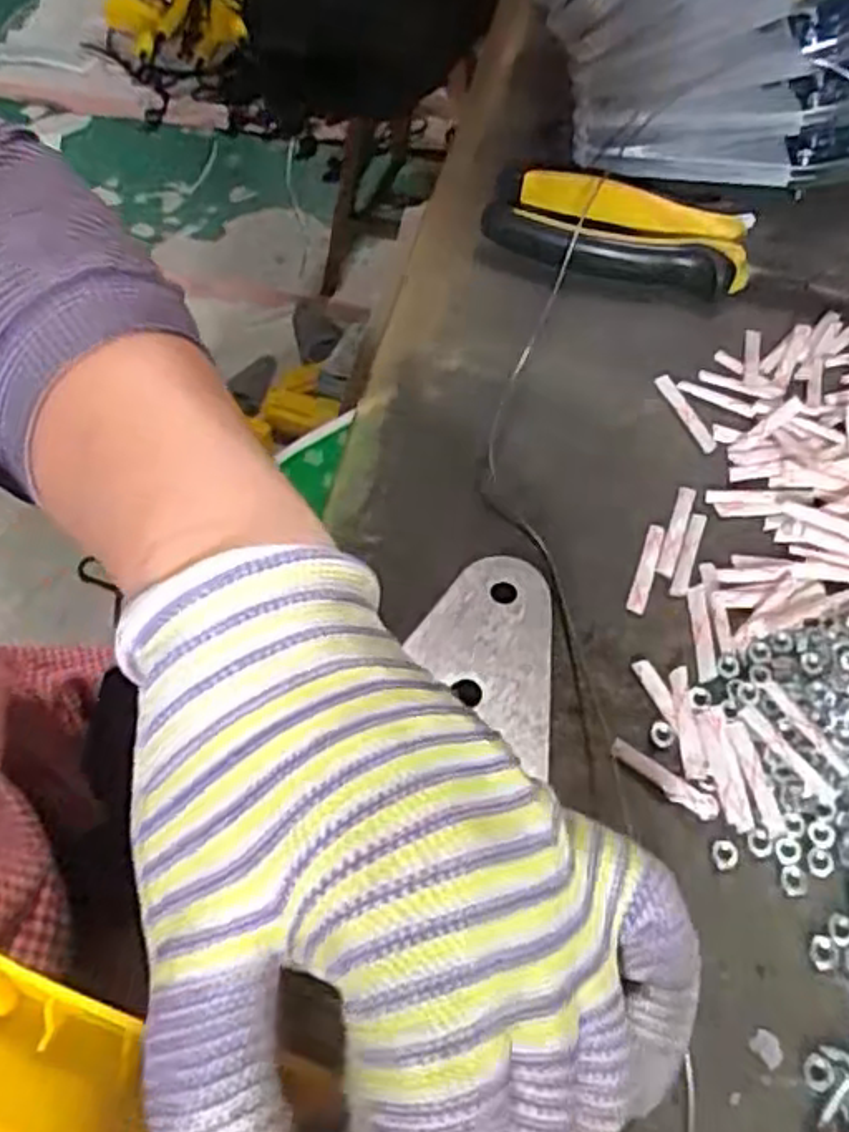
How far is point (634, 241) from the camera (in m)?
0.377
